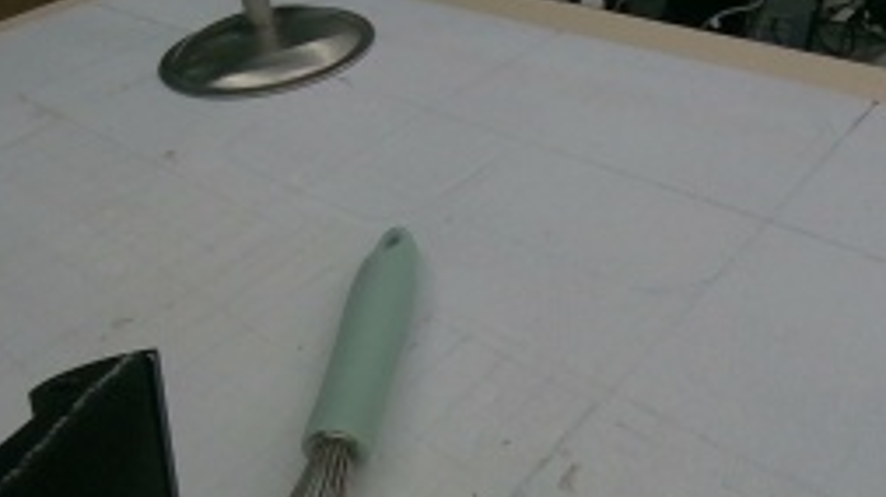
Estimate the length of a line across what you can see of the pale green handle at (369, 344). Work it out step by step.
Real span ≈ 2.2 cm
Edge pixels: (339, 335), (399, 353)
Apparent span = √((399 − 339)² + (353 − 335)²) = 63 px
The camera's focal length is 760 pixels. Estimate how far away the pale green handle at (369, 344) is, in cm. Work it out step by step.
Distance from the camera = focal length × real span / apparent span = 760 × 2.2 / 63 = 26.5 cm
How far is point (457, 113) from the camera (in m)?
0.420
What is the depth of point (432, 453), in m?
0.249
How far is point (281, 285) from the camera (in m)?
0.323
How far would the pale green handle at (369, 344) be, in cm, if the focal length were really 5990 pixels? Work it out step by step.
Distance from the camera = focal length × real span / apparent span = 5990 × 2.2 / 63 = 209.2 cm
